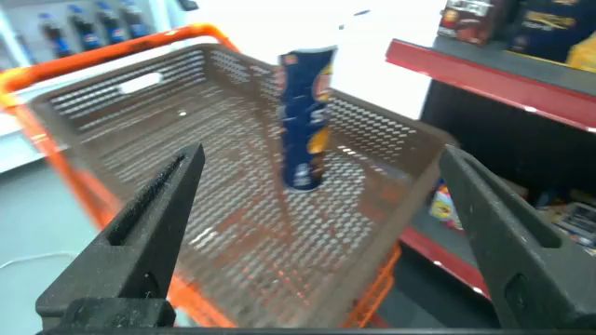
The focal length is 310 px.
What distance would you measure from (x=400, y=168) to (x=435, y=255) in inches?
14.00

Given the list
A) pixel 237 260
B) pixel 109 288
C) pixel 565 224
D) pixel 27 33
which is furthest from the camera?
pixel 27 33

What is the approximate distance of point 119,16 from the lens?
1.424 meters

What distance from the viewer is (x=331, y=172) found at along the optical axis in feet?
1.529

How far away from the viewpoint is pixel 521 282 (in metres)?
0.082

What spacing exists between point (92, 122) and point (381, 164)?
0.474m

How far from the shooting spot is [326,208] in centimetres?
41.8

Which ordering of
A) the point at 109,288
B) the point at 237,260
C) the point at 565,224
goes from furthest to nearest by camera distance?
the point at 565,224
the point at 237,260
the point at 109,288

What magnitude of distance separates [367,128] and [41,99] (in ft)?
1.611

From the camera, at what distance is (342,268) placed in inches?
14.21

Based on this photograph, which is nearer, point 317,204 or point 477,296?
point 317,204

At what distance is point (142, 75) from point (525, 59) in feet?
2.084

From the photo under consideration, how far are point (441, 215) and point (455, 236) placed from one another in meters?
0.062

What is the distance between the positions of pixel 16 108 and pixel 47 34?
115.5 cm

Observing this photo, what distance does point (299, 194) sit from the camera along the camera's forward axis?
0.433 metres

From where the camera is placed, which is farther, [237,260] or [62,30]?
[62,30]

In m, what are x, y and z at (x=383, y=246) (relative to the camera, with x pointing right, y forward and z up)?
(0.079, 0.300, -0.069)

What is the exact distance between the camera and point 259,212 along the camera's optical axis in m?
0.411

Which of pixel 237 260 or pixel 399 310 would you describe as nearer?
pixel 237 260

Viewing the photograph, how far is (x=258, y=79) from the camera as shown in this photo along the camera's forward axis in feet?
1.835

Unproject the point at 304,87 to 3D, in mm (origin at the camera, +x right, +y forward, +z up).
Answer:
(4, 308, 86)

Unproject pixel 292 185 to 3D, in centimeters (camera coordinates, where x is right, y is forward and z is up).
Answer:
(-1.1, 41.1, -1.5)

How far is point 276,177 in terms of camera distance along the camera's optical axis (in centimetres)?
45.6
